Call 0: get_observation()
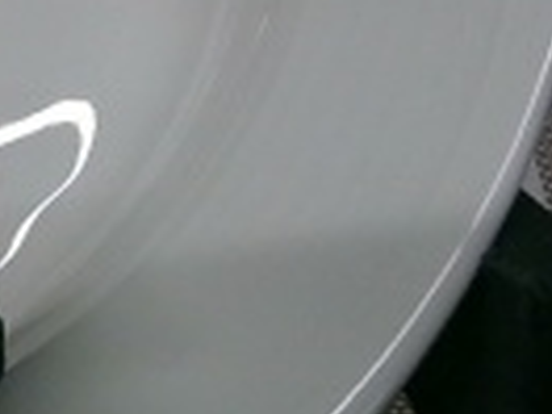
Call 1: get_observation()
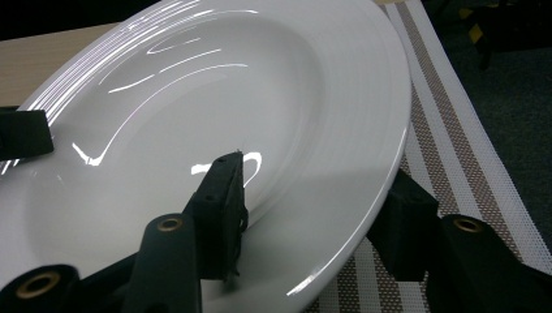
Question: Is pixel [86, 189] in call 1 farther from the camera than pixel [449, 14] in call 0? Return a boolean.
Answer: true

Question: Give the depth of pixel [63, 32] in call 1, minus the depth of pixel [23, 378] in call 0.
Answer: 40.3 cm

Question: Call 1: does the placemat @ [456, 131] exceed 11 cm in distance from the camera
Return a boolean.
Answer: true

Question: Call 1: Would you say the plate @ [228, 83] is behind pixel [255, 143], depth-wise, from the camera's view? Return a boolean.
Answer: true

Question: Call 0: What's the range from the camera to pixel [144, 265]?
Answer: about 8.2 cm

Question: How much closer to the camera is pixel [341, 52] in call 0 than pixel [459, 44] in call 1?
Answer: 112.9 cm

